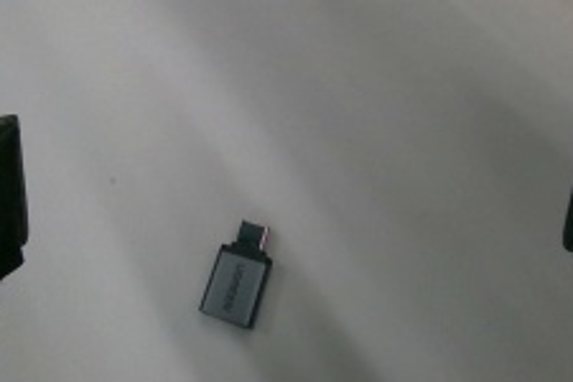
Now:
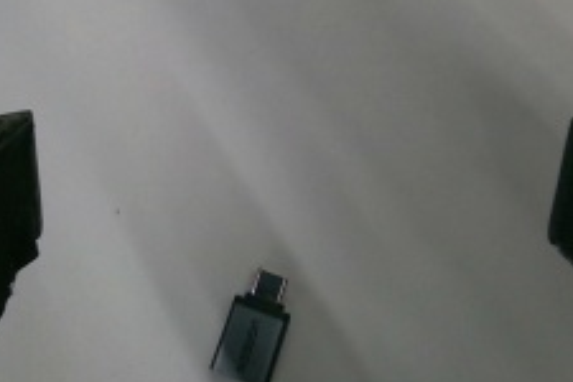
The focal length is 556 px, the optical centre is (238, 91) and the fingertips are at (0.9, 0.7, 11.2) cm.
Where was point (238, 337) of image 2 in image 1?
[224, 279]
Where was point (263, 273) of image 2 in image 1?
[245, 224]
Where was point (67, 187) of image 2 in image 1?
[65, 161]
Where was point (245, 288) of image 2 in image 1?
[230, 238]
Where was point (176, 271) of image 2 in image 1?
[167, 228]
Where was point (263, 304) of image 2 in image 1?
[247, 250]
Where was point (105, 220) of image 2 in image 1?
[99, 187]
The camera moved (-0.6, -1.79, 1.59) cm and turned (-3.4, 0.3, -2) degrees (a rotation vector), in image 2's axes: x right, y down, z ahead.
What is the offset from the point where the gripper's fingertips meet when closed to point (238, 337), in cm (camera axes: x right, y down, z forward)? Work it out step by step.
In image 1: (224, 279)
Lens distortion: small
Corrected for the turn = (224, 279) rotated by (3.4, -0.3, 2) degrees = (215, 242)
Disparity in y = 242 − 337 = -95 px
Pixels from centre = 242 − 91 = 151 px
Depth = (focal length × move down − pixels from centre × move ahead) / disparity = (556 × (-1.79) − 151 × 1.59) / (-95) = (-995.24 − 240.09) / (-95) = -1235.33 / (-95) = 13.0 cm
Right of the camera = (x − centre x) × depth / focal length = (238 − 238) × 13.0 / 556 = 0.0 cm
Down from the camera = (y − centre y) × depth / focal length = (337 − 91) × 13.0 / 556 = 5.8 cm
From the fingertips = (right, down, depth) − fingertips = (0.0, 5.8, 13.0) − (0.9, 0.7, 11.2) = (-0.9, 5.1, 1.8) cm
Is that point where the fingertips would close? no
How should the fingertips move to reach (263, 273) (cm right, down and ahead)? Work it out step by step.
In image 1: (245, 224)
Lens distortion: small
Corrected for the turn = (245, 224) rotated by (3.4, -0.3, 2) degrees = (238, 190)
Disparity in y = 190 − 273 = -83 px
Pixels from centre = 190 − 91 = 99 px
Depth = (focal length × move down − pixels from centre × move ahead) / disparity = (556 × (-1.79) − 99 × 1.59) / (-83) = (-995.24 − 157.41) / (-83) = -1152.65 / (-83) = 13.9 cm
Right of the camera = (x − centre x) × depth / focal length = (263 − 238) × 13.9 / 556 = 0.6 cm
Down from the camera = (y − centre y) × depth / focal length = (273 − 91) × 13.9 / 556 = 4.6 cm
From the fingertips = (right, down, depth) − fingertips = (0.6, 4.6, 13.9) − (0.9, 0.7, 11.2) = (-0.3, 3.9, 2.7) cm
Is that point where the fingertips would close? no
